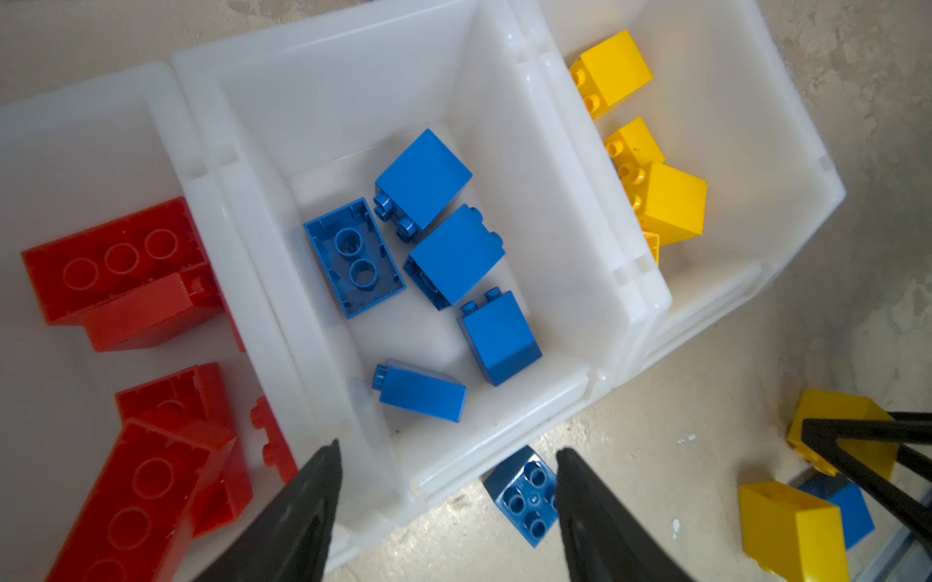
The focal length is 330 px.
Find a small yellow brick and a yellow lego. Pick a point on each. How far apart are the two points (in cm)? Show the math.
Small yellow brick: at (665, 192), depth ~ 18.7 cm
Yellow lego: at (609, 71), depth ~ 19.0 cm
Offset across the image ~ 7.3 cm
Depth offset = 19.0 - 18.7 = 0.3 cm
Total distance = sqrt(offset across the image**2 + depth offset**2) = sqrt(7.3**2 + 0.3**2) = 7.3 cm
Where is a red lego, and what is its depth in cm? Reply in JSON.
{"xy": [143, 508], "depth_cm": 11.5}
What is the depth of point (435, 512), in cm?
17.7
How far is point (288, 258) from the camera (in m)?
0.104
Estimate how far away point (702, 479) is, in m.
0.208
